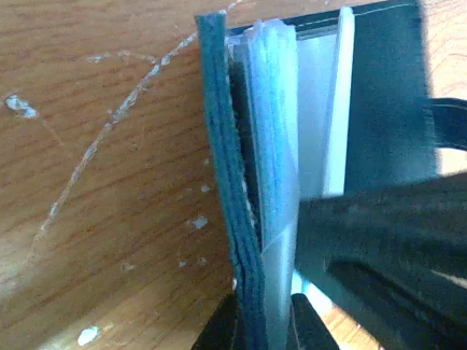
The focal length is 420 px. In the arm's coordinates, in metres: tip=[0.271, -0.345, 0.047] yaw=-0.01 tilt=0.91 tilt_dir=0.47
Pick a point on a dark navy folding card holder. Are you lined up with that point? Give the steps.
Dark navy folding card holder: at (390, 79)
Where the gripper would land, going straight down: (170, 285)
Error right in the picture ≈ 0.112 m
Error up in the picture ≈ 0.068 m
Picture right, in the arm's axes = (cos(yaw), sin(yaw)) = (cos(-0.01), sin(-0.01)) = (1.000, -0.010)
Picture up, in the arm's axes = (-sin(yaw), cos(yaw)) = (0.010, 1.000)
Move = error right · picture right + error up · picture up = 0.112 · (1.000, -0.010) + 0.068 · (0.010, 1.000) = (0.113, 0.067) m
New position = tip + move = (0.271, -0.345) + (0.113, 0.067) = (0.384, -0.278) m
Length of the move = √(0.113² + 0.067²) = 0.131 m
Lined up (within 0.02 m)? 0.131 ≥ 0.02, so no
